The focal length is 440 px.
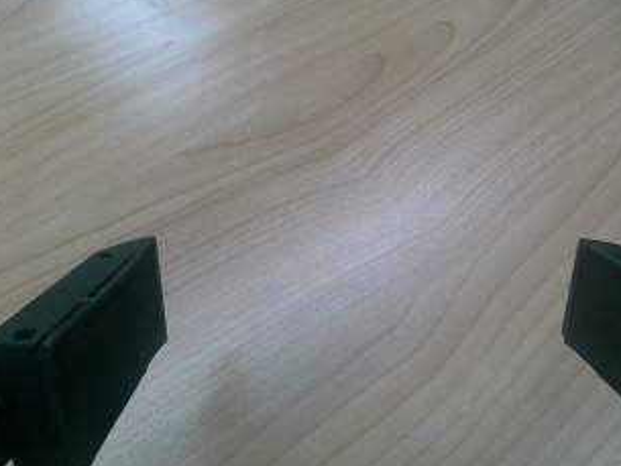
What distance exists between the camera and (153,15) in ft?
0.676

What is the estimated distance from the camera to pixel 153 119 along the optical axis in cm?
17.9

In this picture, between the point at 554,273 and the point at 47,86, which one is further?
the point at 47,86

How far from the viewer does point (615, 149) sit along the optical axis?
179mm

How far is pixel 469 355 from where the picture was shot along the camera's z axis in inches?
5.52

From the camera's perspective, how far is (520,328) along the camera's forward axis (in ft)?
0.474

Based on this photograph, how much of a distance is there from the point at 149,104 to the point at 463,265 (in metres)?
0.138

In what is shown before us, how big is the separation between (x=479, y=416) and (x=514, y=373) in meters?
0.018

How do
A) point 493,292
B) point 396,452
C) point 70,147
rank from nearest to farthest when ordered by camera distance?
point 396,452 < point 493,292 < point 70,147

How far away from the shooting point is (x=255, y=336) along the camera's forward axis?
14.1 cm

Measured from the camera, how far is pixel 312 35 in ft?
0.667

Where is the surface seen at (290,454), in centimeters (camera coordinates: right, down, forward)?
(-0.6, 6.4, 12.7)

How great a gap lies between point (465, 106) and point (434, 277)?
81 mm

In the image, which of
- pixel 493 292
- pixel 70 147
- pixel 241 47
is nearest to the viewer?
pixel 493 292

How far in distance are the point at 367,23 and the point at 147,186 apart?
12.8cm

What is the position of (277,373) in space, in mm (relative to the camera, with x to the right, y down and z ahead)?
(-10, 43, 137)

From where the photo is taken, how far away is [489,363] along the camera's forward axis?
139 mm

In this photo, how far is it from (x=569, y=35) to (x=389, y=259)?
0.154 metres

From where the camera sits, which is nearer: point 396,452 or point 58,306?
point 58,306

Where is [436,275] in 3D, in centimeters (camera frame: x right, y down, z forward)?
(4.4, 1.5, 15.2)

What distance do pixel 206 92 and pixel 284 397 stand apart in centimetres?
12.6

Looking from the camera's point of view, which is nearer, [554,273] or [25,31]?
[554,273]

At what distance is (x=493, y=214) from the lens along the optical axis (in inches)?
6.43
